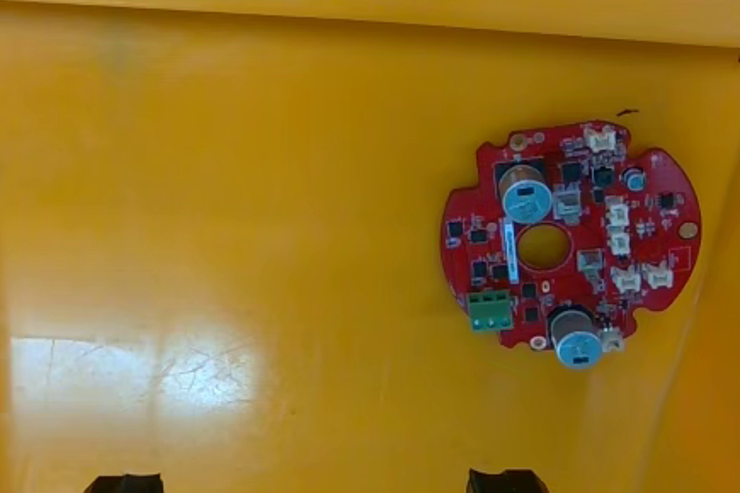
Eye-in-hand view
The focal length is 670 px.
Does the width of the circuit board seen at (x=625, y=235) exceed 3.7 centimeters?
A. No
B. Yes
B
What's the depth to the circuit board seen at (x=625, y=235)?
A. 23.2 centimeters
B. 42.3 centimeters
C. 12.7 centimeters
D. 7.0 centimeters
A
